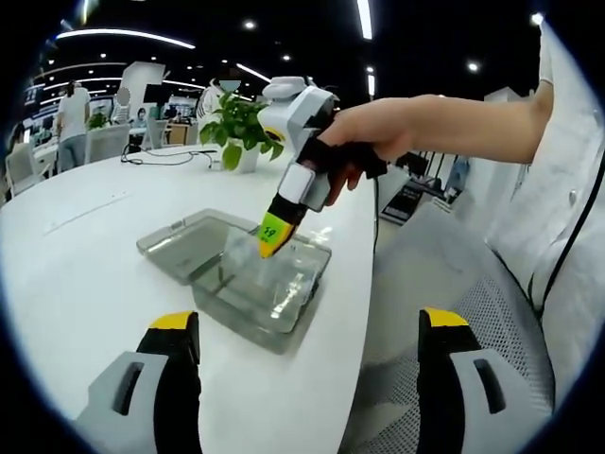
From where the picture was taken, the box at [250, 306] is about 21 cm away.
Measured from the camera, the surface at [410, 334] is 19 cm away.
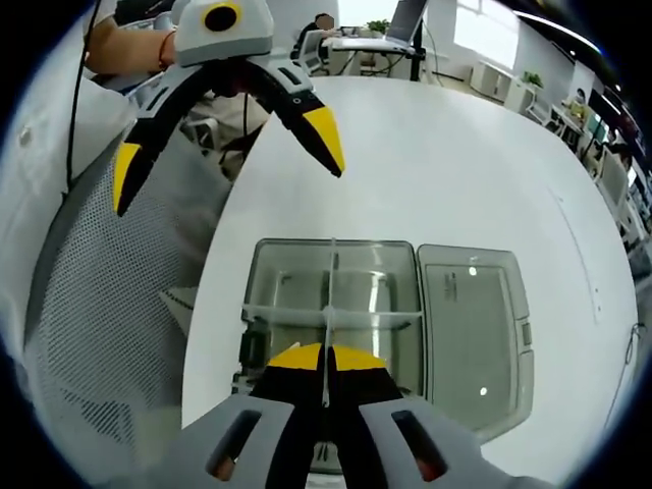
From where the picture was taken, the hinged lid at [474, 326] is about 13 cm away.
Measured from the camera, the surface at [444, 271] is 15 cm away.
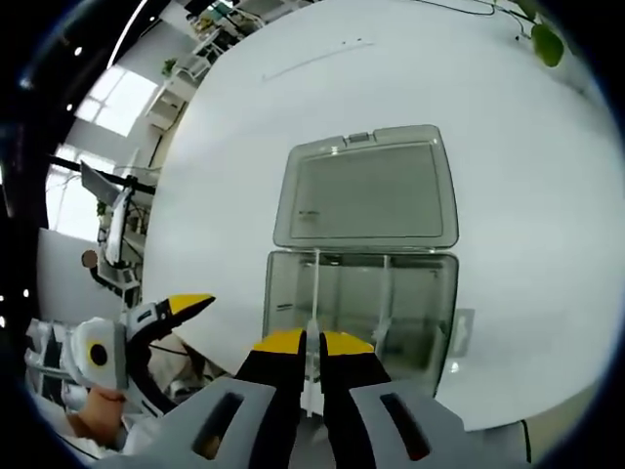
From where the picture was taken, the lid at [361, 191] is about 18 cm away.
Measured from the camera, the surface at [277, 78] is 33 cm away.
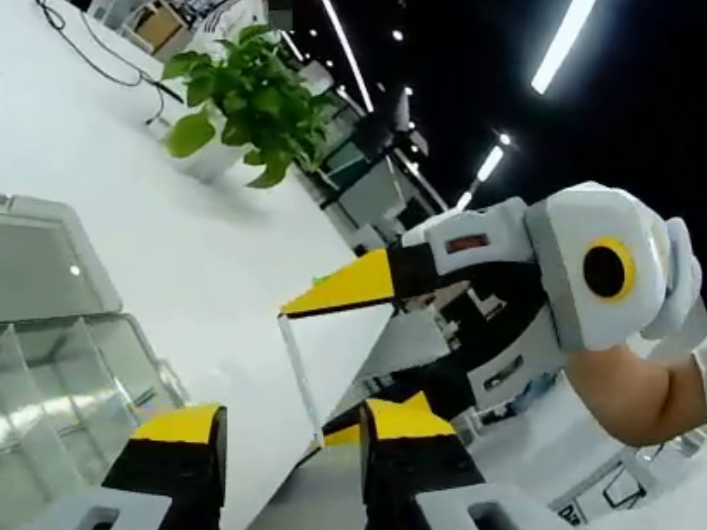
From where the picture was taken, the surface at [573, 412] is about 198 cm away.
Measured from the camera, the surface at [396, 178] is 578 cm away.
